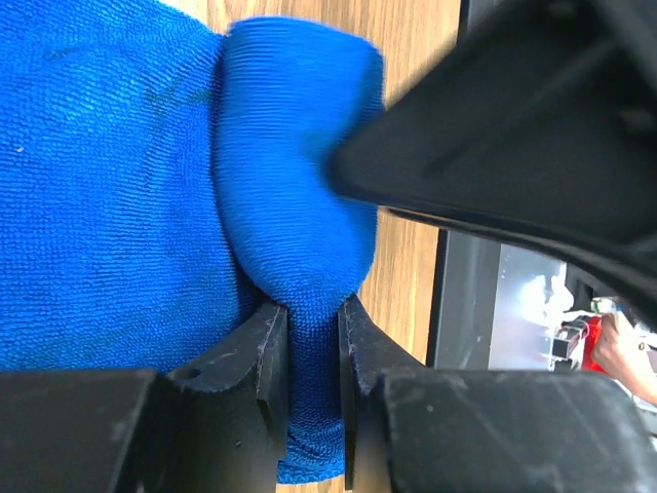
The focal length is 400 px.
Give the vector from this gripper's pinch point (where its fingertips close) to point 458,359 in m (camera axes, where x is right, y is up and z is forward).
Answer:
(0.112, -0.074, 0.185)

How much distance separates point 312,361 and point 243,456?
0.053 meters

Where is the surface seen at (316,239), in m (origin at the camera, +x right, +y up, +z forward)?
(-0.005, 0.004, 0.127)

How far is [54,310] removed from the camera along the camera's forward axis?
0.316 feet

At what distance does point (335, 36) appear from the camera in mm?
127

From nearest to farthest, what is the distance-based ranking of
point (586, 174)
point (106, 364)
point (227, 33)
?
point (586, 174)
point (106, 364)
point (227, 33)

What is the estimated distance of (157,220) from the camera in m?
0.116

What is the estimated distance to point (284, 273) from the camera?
12.4cm

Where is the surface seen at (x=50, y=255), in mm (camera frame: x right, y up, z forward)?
(-67, -1, 96)

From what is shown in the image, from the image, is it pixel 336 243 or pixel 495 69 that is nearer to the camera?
pixel 495 69

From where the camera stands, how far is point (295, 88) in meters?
0.123

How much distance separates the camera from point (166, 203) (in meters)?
0.118

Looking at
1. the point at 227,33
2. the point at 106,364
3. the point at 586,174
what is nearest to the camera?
the point at 586,174

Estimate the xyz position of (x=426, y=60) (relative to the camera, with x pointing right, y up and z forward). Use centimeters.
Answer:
(5.8, 11.7, 24.3)

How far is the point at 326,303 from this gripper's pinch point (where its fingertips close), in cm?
2.3

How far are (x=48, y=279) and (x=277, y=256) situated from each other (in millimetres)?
59

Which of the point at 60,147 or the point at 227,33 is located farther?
the point at 227,33

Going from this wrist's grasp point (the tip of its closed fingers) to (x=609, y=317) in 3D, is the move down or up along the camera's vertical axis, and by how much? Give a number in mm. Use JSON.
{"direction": "down", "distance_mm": 127}

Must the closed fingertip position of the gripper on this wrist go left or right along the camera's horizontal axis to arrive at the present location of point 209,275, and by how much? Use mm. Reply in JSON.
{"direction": "left", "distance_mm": 33}

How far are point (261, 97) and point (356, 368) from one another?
0.286ft

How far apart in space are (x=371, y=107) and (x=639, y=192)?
7.9cm

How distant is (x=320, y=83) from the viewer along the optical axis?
0.412 ft

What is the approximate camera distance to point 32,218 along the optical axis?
0.092 meters

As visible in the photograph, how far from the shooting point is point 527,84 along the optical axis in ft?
0.301

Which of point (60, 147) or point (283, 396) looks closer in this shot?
point (60, 147)

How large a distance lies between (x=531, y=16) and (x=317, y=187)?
70 millimetres

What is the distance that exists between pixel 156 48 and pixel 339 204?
0.069 meters
